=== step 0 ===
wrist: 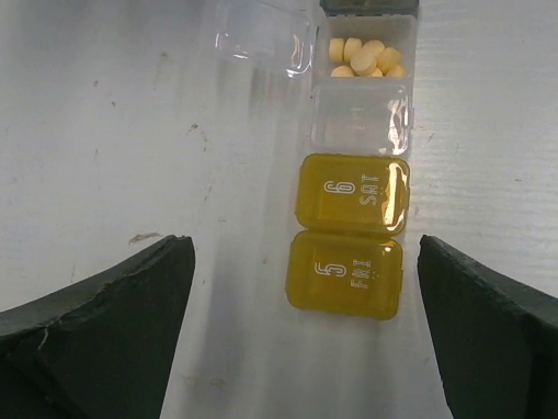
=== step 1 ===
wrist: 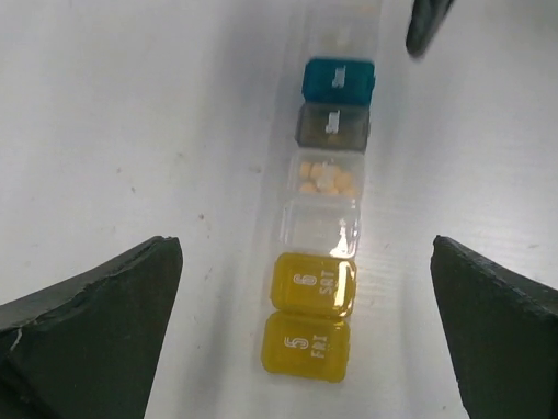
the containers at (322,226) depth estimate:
22.8 centimetres.
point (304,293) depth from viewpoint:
21.3 centimetres.
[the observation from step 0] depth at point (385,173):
15.3 centimetres.
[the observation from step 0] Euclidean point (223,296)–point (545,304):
13.2 centimetres.
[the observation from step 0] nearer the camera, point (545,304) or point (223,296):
Point (545,304).
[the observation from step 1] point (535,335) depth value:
7.9 centimetres.
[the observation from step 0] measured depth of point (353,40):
17.3 centimetres.
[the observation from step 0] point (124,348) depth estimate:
10.1 centimetres.
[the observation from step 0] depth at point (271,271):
18.5 centimetres.
